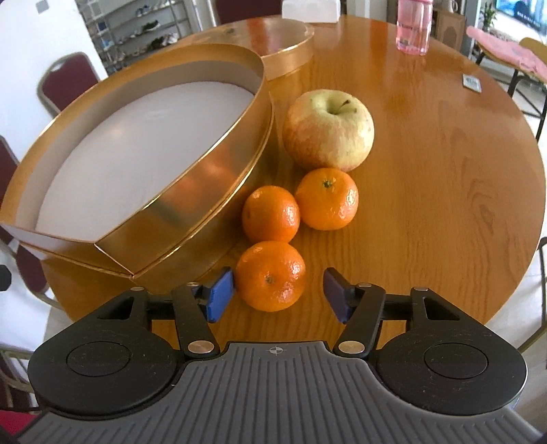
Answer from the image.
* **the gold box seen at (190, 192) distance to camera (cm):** 14
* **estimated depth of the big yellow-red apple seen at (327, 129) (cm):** 18
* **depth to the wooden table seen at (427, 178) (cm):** 22
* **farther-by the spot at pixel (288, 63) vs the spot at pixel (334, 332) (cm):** 20
